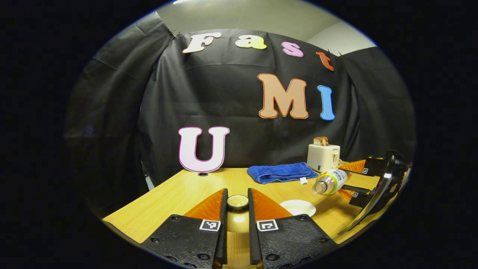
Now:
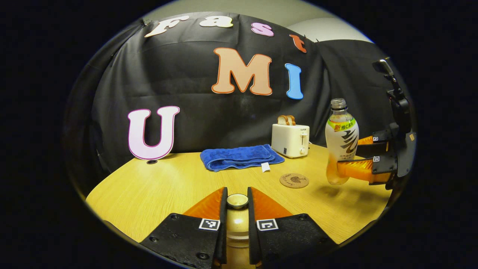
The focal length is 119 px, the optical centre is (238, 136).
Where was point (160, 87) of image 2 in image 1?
[209, 108]
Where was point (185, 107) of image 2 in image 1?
[234, 128]
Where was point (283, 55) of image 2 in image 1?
[315, 76]
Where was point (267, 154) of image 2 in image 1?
[305, 170]
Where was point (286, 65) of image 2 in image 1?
[318, 87]
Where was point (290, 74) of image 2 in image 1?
[322, 96]
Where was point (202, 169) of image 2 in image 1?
[251, 182]
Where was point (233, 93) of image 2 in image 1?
[277, 118]
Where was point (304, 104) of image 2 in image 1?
[336, 124]
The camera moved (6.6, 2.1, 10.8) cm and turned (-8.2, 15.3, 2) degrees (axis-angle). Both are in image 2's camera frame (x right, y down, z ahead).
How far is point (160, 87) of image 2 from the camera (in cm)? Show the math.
Match in image 1: (209, 108)
Lens distortion: too large to triangulate
Depth ~ 49.0 cm
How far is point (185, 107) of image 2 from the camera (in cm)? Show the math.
Match in image 1: (234, 128)
Lens distortion: too large to triangulate
Depth ~ 56.2 cm
